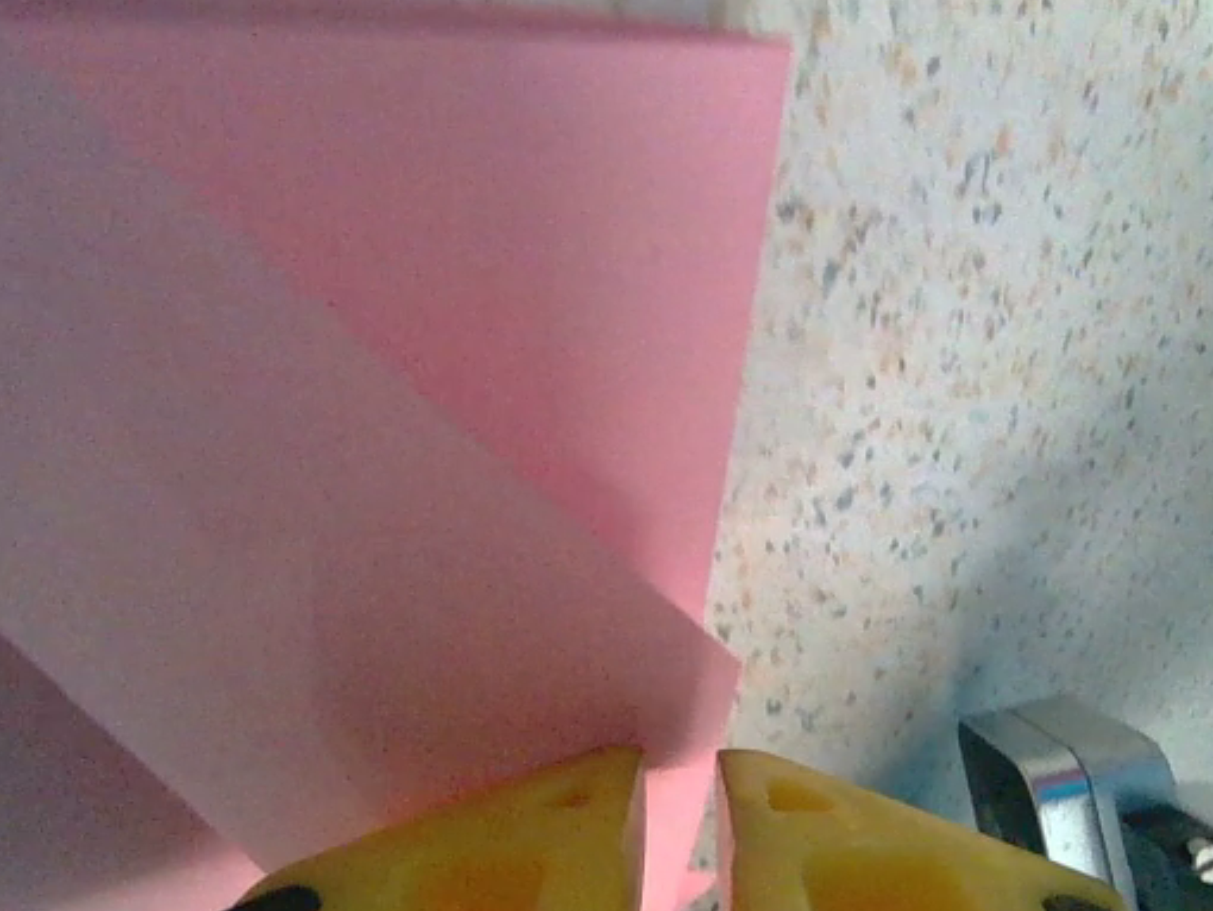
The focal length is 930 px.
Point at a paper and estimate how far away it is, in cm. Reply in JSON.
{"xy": [203, 495], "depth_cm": 6.3}
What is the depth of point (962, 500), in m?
0.16
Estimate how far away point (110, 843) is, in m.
0.08
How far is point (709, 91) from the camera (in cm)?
8.6
